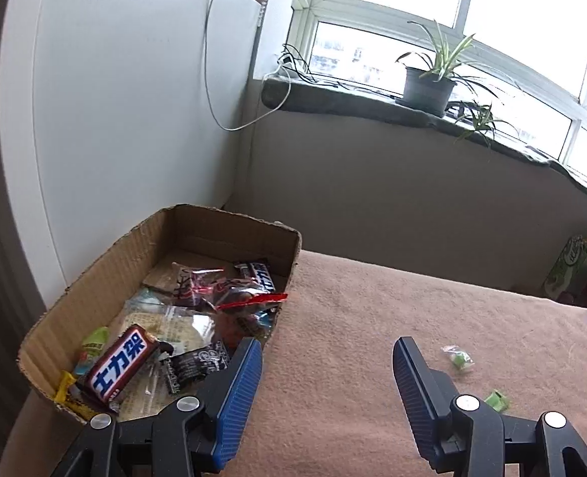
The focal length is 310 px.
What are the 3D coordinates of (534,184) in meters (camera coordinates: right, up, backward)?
(0.702, 0.180, -0.701)

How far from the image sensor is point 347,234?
87.1 cm

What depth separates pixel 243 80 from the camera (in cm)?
67.2

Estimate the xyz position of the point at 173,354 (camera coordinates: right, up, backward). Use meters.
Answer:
(-0.090, -0.082, -0.203)

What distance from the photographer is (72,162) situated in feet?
0.759

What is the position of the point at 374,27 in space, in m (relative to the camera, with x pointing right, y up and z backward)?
(0.347, 1.013, -1.191)

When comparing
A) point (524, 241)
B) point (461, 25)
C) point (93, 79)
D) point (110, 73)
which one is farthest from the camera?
point (461, 25)

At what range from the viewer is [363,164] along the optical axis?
30.25 inches

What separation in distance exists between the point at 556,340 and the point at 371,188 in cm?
58.4

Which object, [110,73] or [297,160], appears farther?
[297,160]

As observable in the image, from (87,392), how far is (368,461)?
0.665 ft

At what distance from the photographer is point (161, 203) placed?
452 mm

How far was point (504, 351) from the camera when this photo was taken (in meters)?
0.295

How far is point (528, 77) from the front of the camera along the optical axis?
3.667ft

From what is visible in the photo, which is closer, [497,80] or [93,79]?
[93,79]

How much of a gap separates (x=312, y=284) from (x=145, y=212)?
0.255 metres

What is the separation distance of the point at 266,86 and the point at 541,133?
1.579 m

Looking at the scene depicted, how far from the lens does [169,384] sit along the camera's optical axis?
0.179 m

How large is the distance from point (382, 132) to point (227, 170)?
1.303ft

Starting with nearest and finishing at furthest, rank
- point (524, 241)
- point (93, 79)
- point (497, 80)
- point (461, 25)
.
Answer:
point (93, 79), point (524, 241), point (461, 25), point (497, 80)

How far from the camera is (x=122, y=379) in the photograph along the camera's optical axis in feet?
0.516

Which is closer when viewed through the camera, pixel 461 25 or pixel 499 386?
pixel 499 386

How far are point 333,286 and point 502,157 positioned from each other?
67.8 cm
